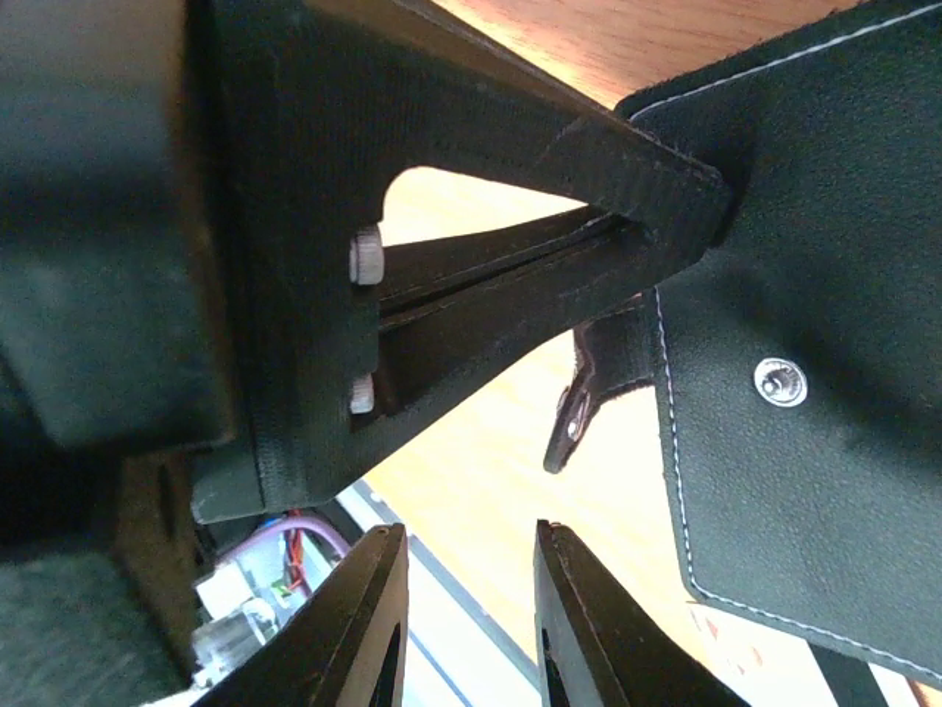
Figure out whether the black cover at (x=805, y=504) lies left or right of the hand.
right

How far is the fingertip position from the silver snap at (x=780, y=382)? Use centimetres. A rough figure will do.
6 cm

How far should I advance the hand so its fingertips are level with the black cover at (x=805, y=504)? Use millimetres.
8 mm

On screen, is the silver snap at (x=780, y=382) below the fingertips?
no

